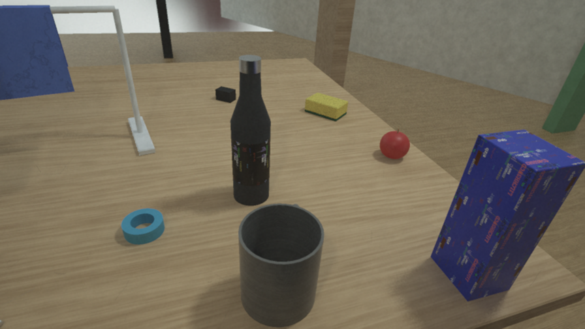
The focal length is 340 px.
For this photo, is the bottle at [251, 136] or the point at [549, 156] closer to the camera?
From the camera's viewpoint, the closer of the bottle at [251, 136] and the point at [549, 156] is the point at [549, 156].
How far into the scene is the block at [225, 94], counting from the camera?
Seen from the camera, the block at [225, 94] lies at a depth of 89.9 cm.
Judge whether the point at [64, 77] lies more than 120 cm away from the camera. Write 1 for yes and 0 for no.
0
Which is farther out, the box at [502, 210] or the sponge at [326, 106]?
Between the box at [502, 210] and the sponge at [326, 106], the more distant from the lens is the sponge.
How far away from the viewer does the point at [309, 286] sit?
From the viewpoint of this photo, the point at [309, 286] is 36.9 cm away.
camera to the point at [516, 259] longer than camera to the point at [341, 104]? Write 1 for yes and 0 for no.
0
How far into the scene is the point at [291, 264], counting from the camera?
The distance between the lens and the point at [291, 264] is 33.1 cm.
